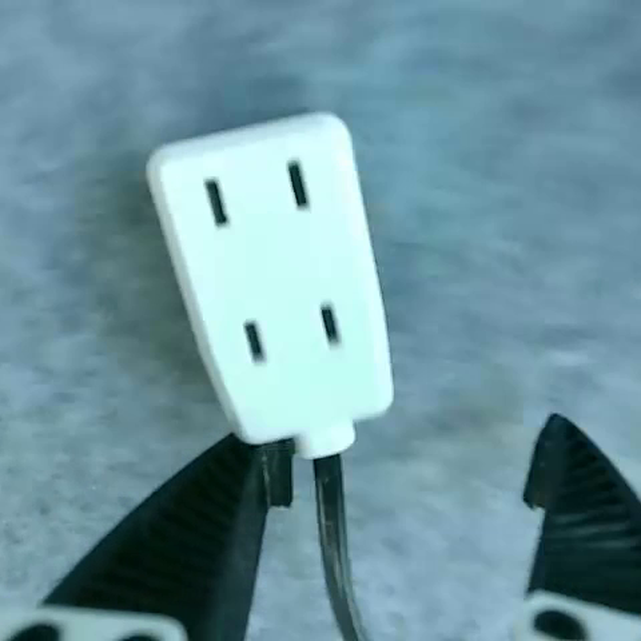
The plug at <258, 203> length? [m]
0.058
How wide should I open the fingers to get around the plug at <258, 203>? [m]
0.032
